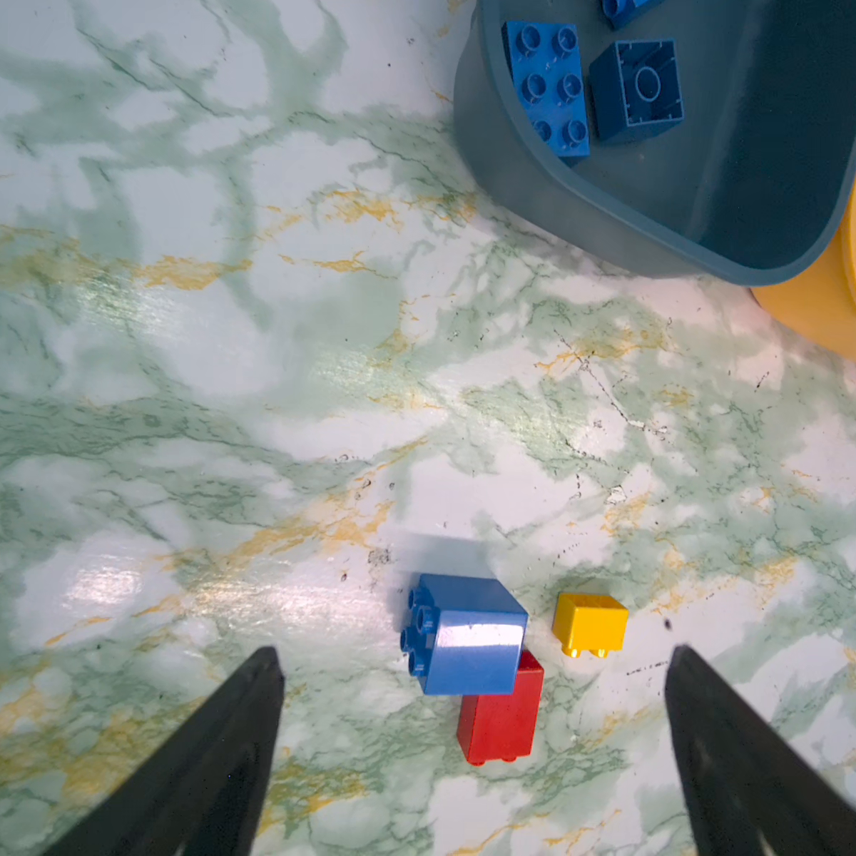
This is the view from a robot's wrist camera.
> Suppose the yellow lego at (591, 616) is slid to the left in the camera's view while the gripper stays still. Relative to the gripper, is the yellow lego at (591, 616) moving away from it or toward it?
toward it
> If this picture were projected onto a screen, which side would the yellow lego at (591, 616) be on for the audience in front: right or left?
right
